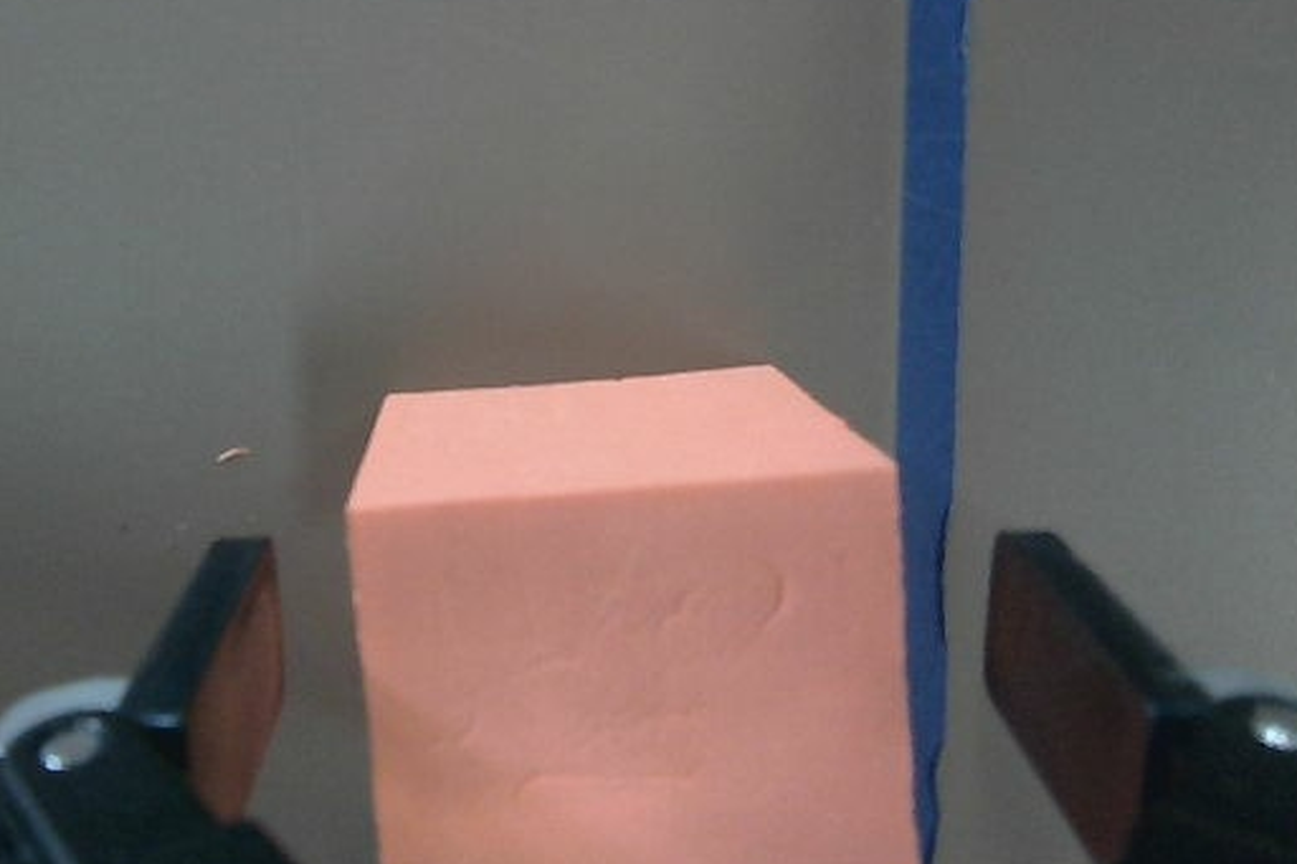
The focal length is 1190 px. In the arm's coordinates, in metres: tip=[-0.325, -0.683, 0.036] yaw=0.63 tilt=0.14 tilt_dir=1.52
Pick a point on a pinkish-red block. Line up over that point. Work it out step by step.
Pinkish-red block: at (629, 584)
Where the gripper would land: (630, 569)
Gap right in the image ≈ -0.004 m
Gap up in the image ≈ 0.009 m
Image right, in the arm's axes = (cos(yaw), sin(yaw)) = (cos(0.63), sin(0.63)) = (0.808, 0.589)
Image up, in the arm's axes = (-sin(yaw), cos(yaw)) = (-0.589, 0.808)
Move = gap right × image right + gap up × image up = -0.004 × (0.808, 0.589) + 0.009 × (-0.589, 0.808) = (-0.009, 0.005) m
Goal = tip + move = (-0.325, -0.683) + (-0.009, 0.005) = (-0.334, -0.678) m
Distance to move = √((-0.009)² + 0.005²) = 0.010 m
Lined up before moving (within 0.02 m)? 0.010 < 0.02, so yes
